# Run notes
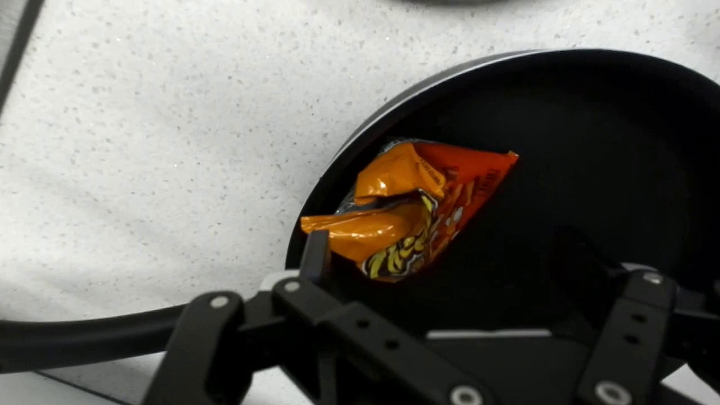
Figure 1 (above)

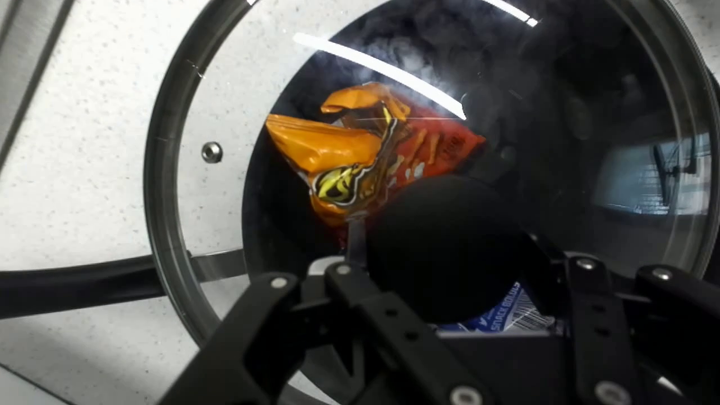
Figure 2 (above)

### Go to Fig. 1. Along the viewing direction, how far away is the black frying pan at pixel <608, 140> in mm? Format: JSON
{"answer_mm": 253}

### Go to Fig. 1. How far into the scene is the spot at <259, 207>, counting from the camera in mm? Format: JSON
{"answer_mm": 277}

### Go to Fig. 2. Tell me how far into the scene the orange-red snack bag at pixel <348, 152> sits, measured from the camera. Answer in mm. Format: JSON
{"answer_mm": 218}

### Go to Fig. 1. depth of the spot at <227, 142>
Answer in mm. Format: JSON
{"answer_mm": 254}

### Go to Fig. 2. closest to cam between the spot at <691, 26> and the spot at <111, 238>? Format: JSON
{"answer": "spot at <691, 26>"}

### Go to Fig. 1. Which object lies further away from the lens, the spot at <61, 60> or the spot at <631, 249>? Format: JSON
{"answer": "spot at <631, 249>"}

